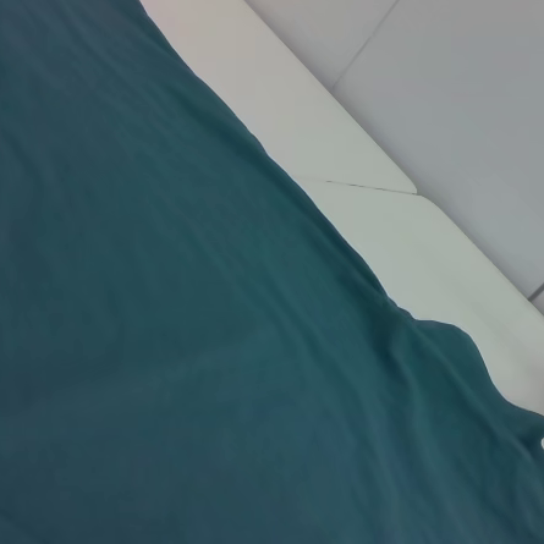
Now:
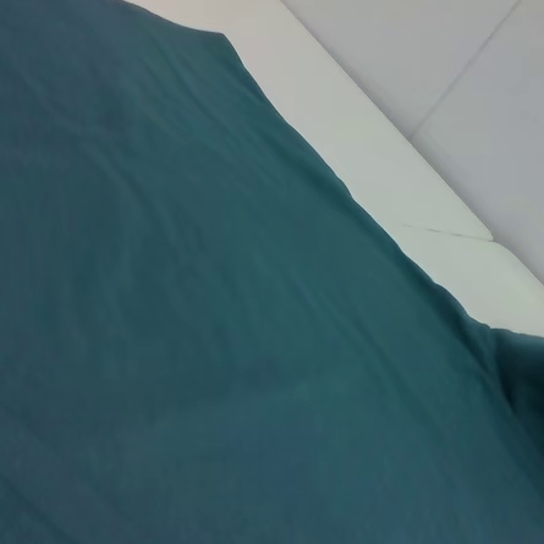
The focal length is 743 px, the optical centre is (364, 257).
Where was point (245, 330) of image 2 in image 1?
[144, 301]
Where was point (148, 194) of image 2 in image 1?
[34, 157]
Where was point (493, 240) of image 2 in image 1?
[417, 193]
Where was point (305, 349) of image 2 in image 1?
[212, 317]
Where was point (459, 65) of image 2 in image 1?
[378, 13]
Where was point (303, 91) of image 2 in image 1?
[215, 40]
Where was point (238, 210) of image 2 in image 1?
[139, 171]
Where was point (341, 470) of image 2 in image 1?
[250, 442]
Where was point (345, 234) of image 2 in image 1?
[259, 193]
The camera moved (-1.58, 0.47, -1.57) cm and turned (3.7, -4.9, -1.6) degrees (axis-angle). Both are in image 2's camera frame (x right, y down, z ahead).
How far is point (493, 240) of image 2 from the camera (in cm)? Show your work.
Same point in image 1: (417, 193)
Lens distortion: small
With the camera's turn undone = (417, 193) rotated by (-3.7, 4.9, 1.6) degrees = (482, 243)
Disparity in x = 482 − 493 = -11 px
Pixels from centre = 482 − 364 = 118 px
Depth = (focal length × move right − pixels from centre × move ahead) / disparity = (743 × (-1.58) − 118 × (-1.57)) / (-11) = (-1173.94 − (-185.26)) / (-11) = -988.68 / (-11) = 89.9 cm
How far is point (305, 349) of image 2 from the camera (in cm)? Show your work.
Same point in image 1: (212, 317)
Lens distortion: small
With the camera's turn undone = (212, 317) rotated by (-3.7, 4.9, 1.6) degrees = (274, 361)
Disparity in x = 274 − 305 = -31 px
Pixels from centre = 274 − 364 = -90 px
Depth = (focal length × move right − pixels from centre × move ahead) / disparity = (743 × (-1.58) − (-90) × (-1.57)) / (-31) = (-1173.94 − 141.3) / (-31) = -1315.24 / (-31) = 42.4 cm
